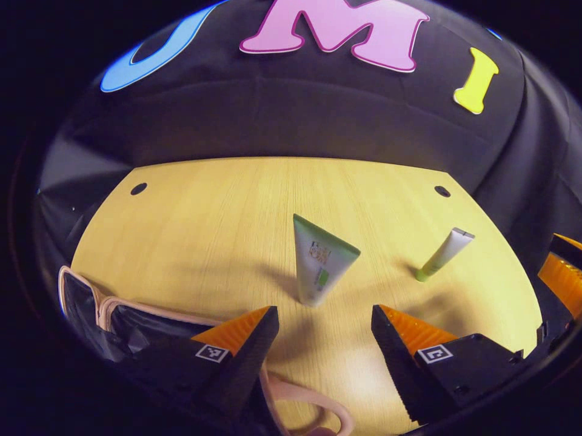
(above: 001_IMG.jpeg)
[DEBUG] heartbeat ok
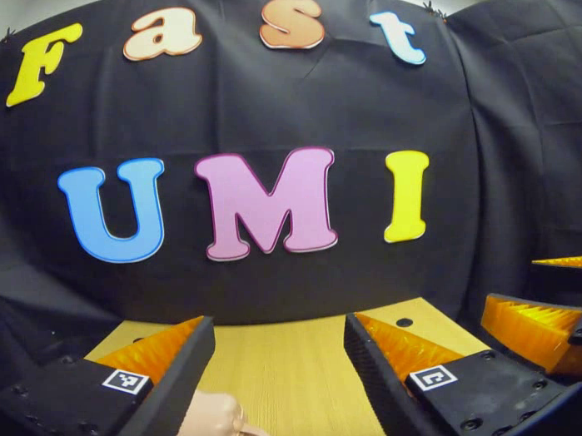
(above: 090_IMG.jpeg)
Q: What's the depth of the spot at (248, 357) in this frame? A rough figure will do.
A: 635 mm
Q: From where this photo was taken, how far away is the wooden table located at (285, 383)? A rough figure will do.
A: 523 mm
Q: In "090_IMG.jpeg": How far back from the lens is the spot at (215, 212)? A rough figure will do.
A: 680 mm
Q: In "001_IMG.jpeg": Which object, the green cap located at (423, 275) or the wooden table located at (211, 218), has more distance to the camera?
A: the wooden table
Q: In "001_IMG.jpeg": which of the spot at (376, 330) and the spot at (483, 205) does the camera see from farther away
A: the spot at (483, 205)
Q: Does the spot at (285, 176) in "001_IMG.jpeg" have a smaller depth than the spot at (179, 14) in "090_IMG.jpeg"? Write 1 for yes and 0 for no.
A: 1
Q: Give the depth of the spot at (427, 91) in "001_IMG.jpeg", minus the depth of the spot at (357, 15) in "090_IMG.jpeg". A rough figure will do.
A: -346 mm
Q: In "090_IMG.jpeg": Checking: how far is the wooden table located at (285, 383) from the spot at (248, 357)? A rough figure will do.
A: 154 mm
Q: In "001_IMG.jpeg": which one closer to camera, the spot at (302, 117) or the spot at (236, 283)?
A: the spot at (236, 283)
